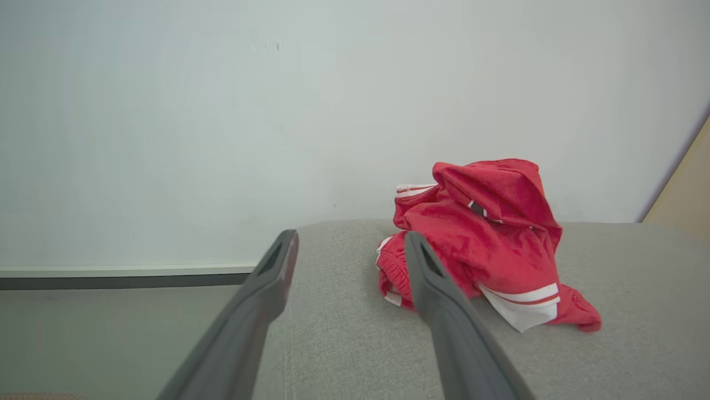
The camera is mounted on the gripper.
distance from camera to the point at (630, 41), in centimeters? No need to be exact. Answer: 66 centimeters
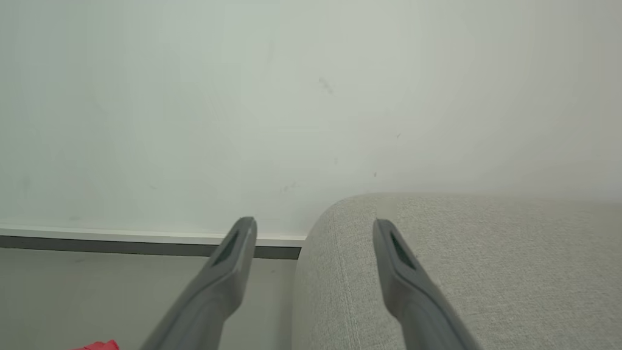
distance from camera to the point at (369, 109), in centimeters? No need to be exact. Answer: 60 centimeters
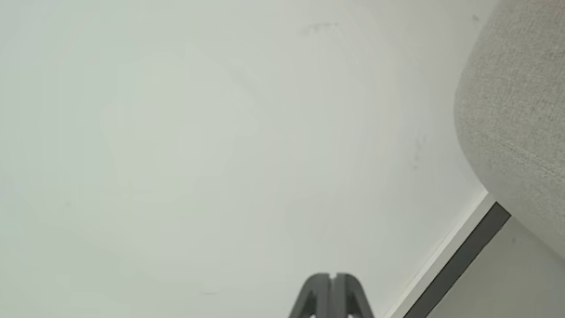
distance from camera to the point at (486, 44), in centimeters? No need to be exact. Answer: 39 centimeters
